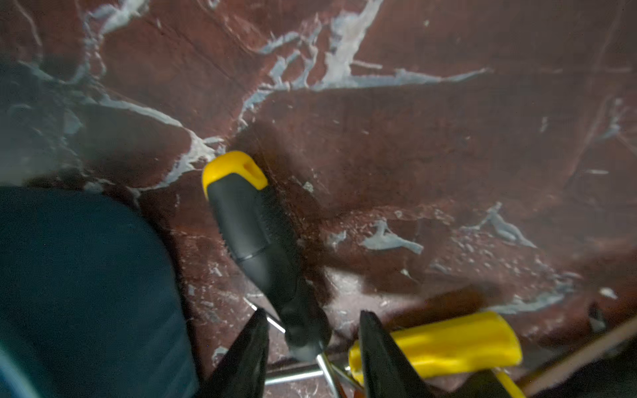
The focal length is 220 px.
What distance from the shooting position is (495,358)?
0.084m

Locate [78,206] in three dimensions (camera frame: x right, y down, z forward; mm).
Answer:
(-99, 4, 95)

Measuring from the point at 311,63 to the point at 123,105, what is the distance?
0.091 m

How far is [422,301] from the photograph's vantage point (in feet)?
0.339

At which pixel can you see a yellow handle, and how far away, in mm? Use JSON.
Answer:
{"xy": [438, 344], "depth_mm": 91}

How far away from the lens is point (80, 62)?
10.3 cm

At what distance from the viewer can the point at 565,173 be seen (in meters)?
0.079

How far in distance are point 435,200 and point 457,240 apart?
1.9 cm

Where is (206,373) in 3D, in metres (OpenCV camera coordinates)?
(-0.070, 0.109, 0.147)

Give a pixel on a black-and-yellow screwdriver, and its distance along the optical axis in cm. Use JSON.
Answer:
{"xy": [255, 234], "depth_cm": 8.5}

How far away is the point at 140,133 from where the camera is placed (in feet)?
0.351

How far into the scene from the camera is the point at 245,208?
0.084 meters

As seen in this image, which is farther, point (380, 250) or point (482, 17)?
point (380, 250)

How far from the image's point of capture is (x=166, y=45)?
93 millimetres

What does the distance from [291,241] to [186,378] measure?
107 millimetres

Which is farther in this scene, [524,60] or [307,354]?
[307,354]

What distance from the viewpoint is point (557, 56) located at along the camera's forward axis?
0.071 meters

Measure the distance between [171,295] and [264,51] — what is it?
115 mm
